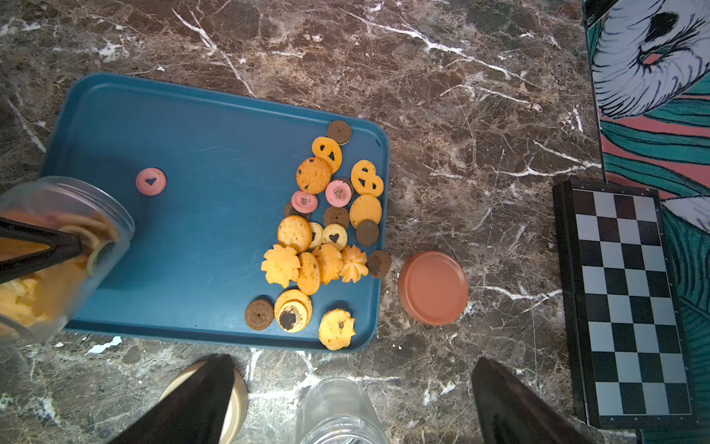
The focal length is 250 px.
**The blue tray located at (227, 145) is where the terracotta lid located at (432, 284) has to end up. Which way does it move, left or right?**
left

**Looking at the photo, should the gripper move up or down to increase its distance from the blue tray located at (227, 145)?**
down

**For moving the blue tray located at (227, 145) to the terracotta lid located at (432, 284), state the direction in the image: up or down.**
down

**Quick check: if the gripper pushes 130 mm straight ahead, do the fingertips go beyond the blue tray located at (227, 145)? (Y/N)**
N

